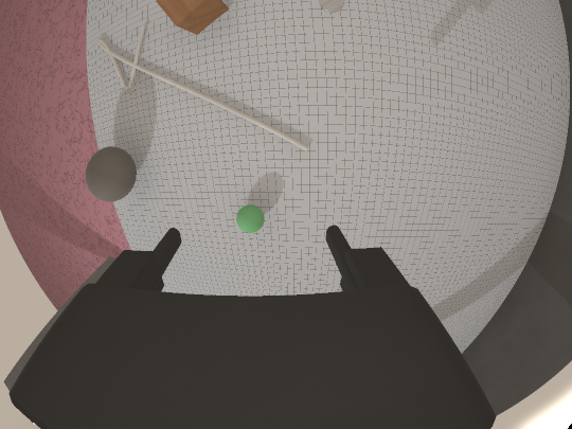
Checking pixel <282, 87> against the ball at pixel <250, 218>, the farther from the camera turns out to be the ball at pixel <250, 218>.
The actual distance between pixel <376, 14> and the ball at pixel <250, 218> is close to 0.228 m.
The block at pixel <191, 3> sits 0.115 m from the camera.
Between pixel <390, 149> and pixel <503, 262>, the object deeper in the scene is pixel <503, 262>.
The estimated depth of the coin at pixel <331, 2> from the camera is 0.135 m.
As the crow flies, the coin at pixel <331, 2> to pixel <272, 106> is 0.114 m.
